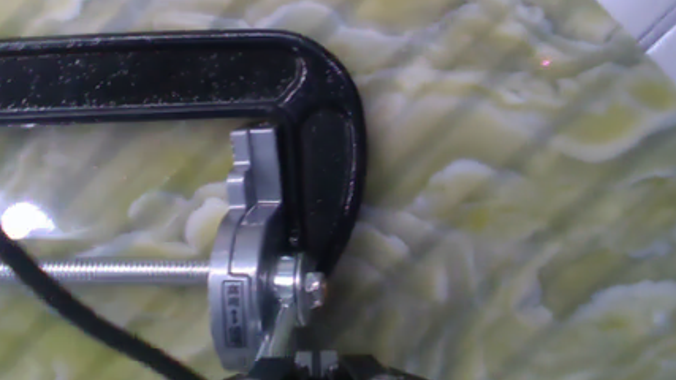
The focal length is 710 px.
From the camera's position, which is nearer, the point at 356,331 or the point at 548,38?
the point at 548,38

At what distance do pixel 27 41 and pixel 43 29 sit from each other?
0.011 meters

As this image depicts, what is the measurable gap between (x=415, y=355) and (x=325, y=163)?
0.122 m

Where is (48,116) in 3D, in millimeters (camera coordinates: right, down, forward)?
(-150, -38, 370)

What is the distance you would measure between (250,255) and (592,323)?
0.639ft

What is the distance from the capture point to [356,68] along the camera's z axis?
367 mm

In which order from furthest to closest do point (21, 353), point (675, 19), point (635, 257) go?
point (21, 353) → point (635, 257) → point (675, 19)

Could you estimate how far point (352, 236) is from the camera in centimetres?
38.8

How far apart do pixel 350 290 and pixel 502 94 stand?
133mm

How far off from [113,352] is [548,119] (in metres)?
0.275

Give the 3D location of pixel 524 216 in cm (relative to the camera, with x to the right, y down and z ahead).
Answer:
(9.8, 1.4, 37.8)

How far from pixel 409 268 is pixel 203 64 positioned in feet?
0.504

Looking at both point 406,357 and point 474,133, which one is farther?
point 406,357

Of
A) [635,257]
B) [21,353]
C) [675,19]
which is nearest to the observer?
[675,19]

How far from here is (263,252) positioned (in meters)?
0.320

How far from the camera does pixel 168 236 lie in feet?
1.301

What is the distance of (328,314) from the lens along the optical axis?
39.9cm

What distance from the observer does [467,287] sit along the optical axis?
390 mm

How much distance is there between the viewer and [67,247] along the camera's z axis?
40.3cm

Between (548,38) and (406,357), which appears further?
(406,357)

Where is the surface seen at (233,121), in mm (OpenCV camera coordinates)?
(-56, -37, 379)

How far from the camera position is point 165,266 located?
382mm

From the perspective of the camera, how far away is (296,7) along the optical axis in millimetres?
363
